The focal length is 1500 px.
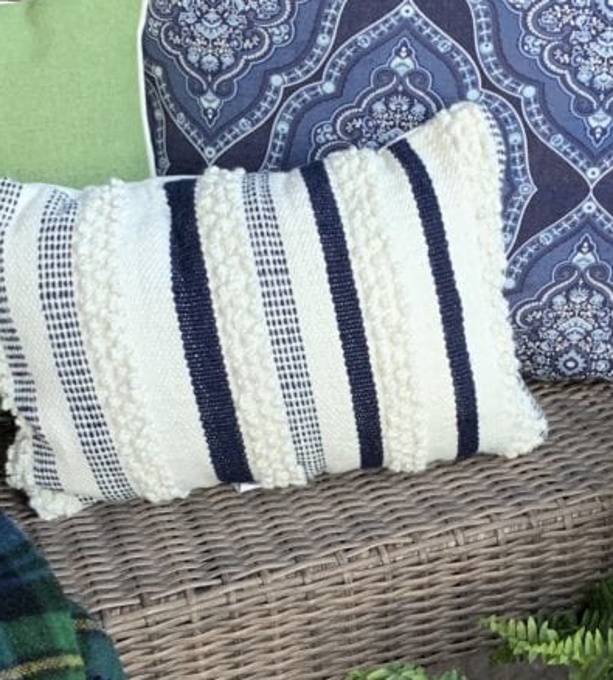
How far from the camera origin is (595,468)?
133 cm

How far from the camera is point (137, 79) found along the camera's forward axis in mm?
1424

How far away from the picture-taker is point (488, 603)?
4.30 ft

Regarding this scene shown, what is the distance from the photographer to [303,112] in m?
1.39

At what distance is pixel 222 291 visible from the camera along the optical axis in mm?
1228

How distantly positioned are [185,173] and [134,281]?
0.26m

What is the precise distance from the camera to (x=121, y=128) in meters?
1.41

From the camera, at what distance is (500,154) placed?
1.36 m

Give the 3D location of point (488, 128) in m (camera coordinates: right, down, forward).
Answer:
(0.16, -0.18, 1.29)

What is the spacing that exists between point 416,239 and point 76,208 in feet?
0.95

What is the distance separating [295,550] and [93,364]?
228mm

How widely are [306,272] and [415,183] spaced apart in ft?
0.41

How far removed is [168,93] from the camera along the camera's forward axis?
1.45 m

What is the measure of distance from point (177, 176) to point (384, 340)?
299mm

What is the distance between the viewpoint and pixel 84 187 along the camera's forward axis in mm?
1381

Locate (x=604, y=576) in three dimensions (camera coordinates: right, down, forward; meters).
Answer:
(0.27, 0.21, 1.33)

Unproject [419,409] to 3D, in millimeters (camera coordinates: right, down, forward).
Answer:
(96, 59, 1266)

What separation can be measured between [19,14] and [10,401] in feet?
1.25
